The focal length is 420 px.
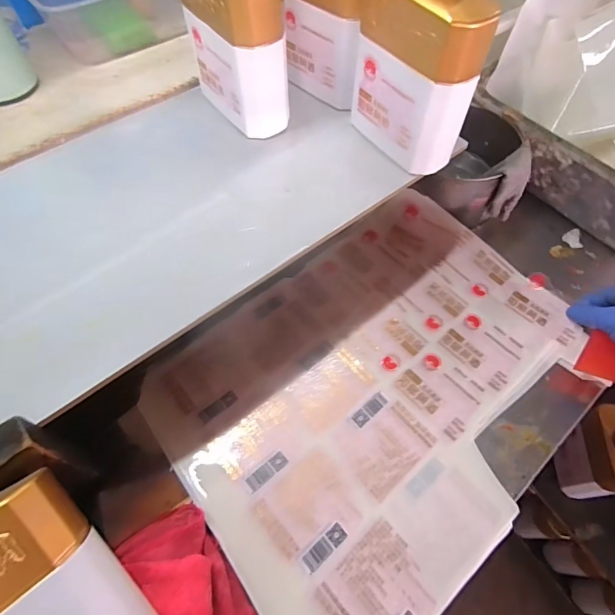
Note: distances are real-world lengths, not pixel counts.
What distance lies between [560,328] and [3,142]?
567 millimetres

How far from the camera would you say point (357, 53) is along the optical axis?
1.172 ft

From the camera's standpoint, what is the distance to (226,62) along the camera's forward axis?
348mm

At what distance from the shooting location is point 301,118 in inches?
16.53

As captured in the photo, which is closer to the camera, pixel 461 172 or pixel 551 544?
pixel 461 172

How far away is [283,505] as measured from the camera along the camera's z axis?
14.01 inches

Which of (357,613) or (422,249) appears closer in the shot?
(357,613)

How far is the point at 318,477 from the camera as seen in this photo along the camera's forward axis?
1.204ft

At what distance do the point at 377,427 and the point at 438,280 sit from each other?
0.178 meters

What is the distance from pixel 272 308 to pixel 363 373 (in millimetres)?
117

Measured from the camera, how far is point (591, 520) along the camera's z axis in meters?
0.680

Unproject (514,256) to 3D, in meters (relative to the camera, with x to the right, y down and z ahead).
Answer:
(0.250, -0.062, 0.498)

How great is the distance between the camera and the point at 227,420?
39.6 centimetres

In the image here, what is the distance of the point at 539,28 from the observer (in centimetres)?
50.7

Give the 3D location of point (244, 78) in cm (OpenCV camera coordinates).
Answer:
(-5.4, -19.6, 34.6)

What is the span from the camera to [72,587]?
22.7 cm

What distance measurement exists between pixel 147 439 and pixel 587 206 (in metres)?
0.523

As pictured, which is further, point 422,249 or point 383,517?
point 422,249

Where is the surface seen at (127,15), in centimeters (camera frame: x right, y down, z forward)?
(-20.2, -32.8, 45.3)

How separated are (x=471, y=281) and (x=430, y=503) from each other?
9.12 inches

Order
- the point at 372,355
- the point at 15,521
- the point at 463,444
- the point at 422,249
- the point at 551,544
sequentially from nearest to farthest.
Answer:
the point at 15,521, the point at 463,444, the point at 372,355, the point at 422,249, the point at 551,544

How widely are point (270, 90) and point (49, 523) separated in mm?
352

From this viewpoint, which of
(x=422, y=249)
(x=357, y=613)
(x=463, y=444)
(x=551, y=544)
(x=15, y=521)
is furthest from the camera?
(x=551, y=544)
